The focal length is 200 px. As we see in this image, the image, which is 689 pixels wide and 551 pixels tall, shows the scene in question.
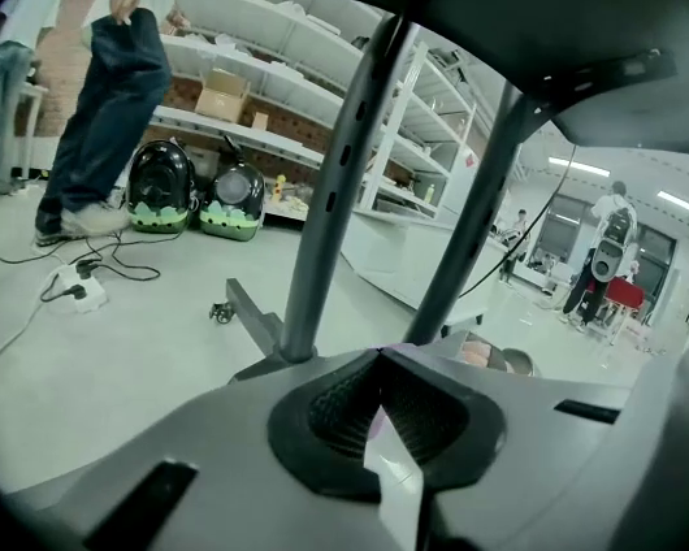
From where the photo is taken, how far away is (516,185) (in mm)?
3488

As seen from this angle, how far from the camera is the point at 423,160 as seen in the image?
1.648 metres

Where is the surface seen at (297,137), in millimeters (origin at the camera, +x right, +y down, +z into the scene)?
(-501, -1320, 1629)

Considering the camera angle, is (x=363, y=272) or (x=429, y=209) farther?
(x=429, y=209)

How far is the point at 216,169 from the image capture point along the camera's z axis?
103.2cm

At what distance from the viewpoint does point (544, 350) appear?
0.755 meters

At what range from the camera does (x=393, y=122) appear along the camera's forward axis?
1281 millimetres

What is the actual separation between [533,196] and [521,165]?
0.866 metres

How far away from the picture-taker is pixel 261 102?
1.314m

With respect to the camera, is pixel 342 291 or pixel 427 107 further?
pixel 427 107

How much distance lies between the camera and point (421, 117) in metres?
1.535

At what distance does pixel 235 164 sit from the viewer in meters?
0.916

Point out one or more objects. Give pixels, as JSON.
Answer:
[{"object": "person", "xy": [112, 95]}, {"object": "dark screen", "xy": [516, 20]}]

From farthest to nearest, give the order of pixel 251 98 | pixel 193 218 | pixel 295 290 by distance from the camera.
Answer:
pixel 251 98 → pixel 193 218 → pixel 295 290

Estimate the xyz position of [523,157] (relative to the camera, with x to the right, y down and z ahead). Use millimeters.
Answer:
(4132, -2707, 2937)

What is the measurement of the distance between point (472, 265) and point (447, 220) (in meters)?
2.411

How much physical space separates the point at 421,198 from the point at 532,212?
3694 mm

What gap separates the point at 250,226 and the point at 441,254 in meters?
0.947
